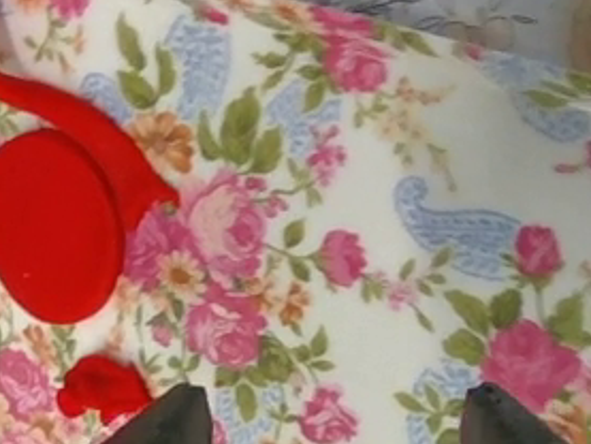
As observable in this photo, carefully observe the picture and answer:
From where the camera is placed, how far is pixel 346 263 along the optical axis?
252 millimetres

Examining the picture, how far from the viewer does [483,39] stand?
0.22 metres

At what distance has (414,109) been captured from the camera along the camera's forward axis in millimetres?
234

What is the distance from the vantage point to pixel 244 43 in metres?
0.26

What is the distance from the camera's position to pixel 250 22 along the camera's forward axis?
0.25 metres

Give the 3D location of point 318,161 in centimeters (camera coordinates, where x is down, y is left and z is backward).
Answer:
(-1.6, -0.7, -25.0)

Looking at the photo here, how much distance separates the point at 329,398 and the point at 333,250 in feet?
0.15

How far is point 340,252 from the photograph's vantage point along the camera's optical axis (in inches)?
9.93

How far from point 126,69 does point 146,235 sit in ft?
0.16

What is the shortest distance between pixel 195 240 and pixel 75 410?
82 millimetres

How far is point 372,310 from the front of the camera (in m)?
0.25

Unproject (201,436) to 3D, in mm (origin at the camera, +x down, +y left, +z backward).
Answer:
(33, 14, -140)

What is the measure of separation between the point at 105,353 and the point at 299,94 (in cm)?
11.6

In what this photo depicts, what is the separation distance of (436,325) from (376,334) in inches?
0.71

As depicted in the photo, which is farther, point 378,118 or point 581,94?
point 378,118

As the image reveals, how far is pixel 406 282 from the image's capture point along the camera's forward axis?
244 mm

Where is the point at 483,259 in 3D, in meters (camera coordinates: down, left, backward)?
(0.010, -0.048, -0.232)

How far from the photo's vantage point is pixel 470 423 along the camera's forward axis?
0.451 feet

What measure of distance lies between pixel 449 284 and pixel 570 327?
33mm
